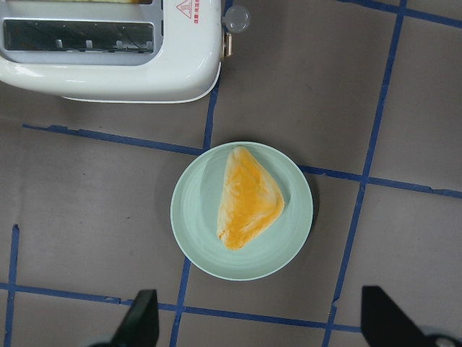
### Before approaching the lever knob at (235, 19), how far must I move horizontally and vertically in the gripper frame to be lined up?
Left 1.0 cm, up 18.5 cm.

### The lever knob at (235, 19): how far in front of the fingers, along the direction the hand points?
16.4 cm.

